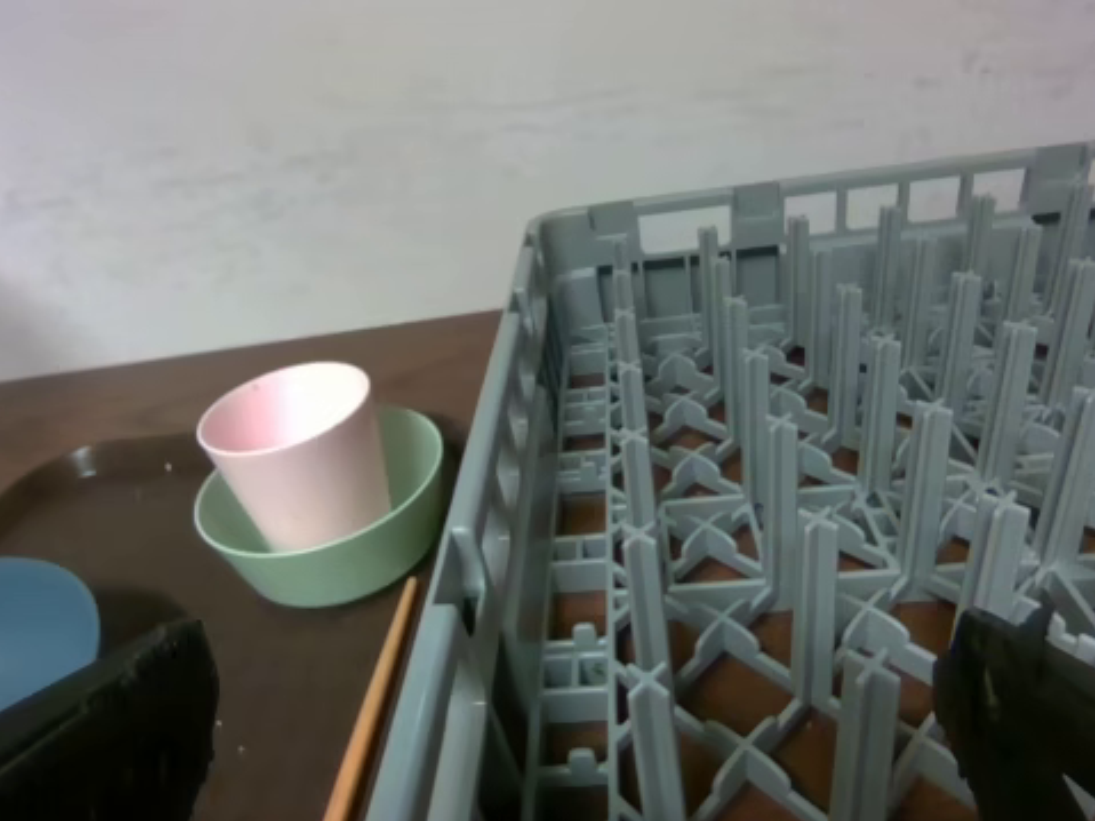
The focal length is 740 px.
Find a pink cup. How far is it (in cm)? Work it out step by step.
Position in the image: (293, 499)
Edges: (234, 491), (375, 420)
Size in pixels = sqrt((375 - 234)^2 + (491 - 420)^2) = 158 px
Actual size: about 6.5 cm
Depth = focal length * actual size / size in pixels = 740 * 6.5 / 158 = 30.4 cm
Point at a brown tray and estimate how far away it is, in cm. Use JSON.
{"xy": [92, 515], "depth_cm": 44.0}
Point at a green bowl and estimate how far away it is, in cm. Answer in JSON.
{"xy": [325, 575], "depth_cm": 31.6}
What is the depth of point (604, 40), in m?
0.523
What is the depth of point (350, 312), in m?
0.626
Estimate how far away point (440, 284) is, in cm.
61.4
